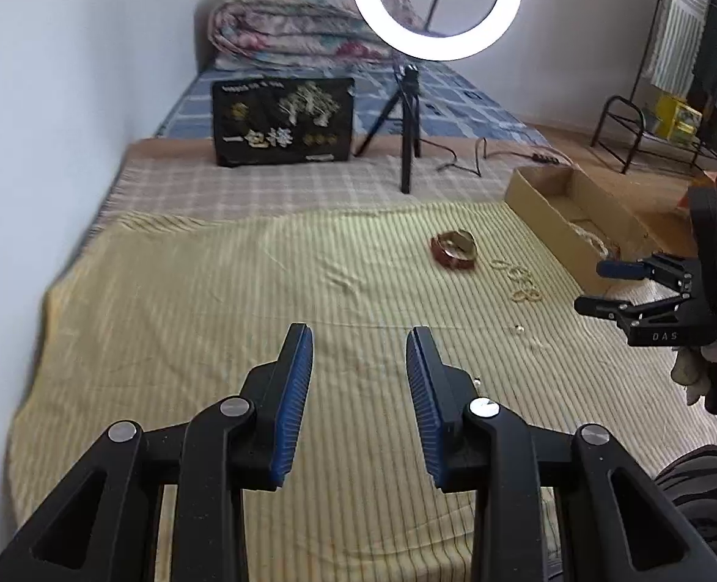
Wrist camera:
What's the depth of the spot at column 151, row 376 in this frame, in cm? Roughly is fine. 31 cm
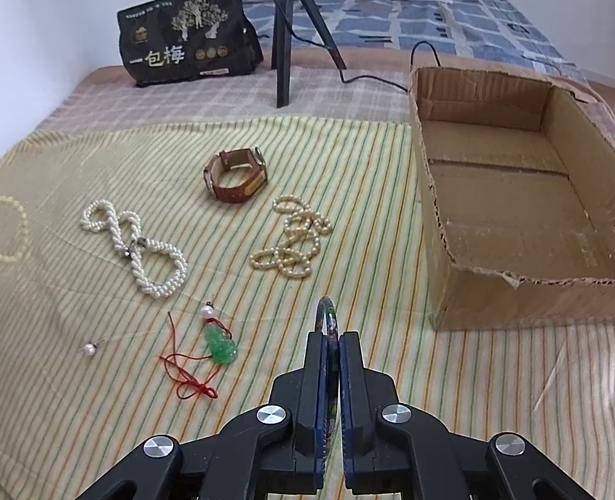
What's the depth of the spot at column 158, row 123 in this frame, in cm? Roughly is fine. 42 cm
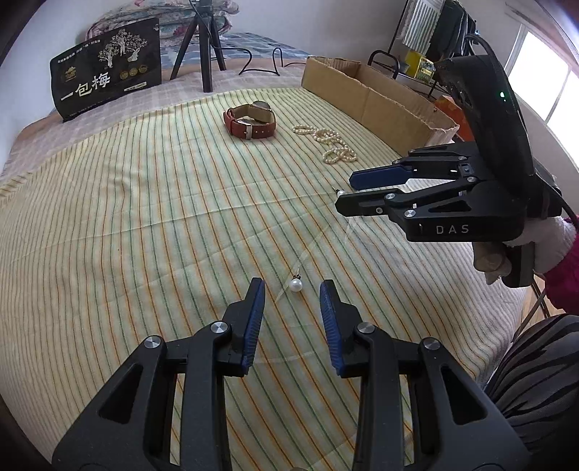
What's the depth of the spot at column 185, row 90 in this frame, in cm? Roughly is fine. 29 cm
